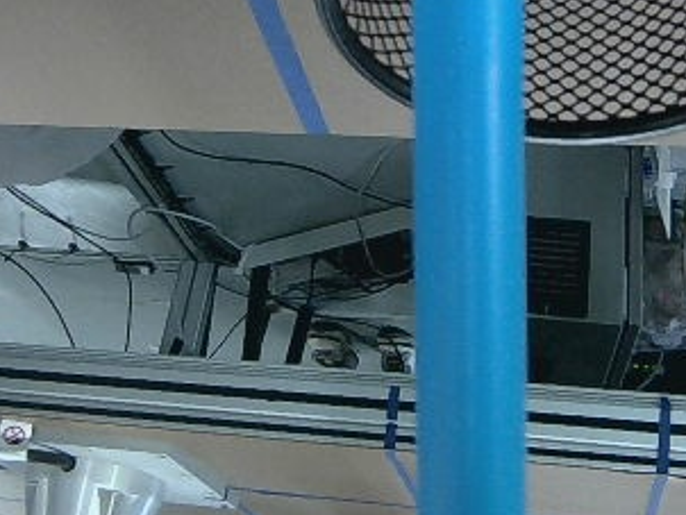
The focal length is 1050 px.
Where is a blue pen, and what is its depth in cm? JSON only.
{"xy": [471, 321], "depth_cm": 12.4}
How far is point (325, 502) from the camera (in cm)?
131.7
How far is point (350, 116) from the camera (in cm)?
42.9
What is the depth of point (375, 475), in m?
1.156
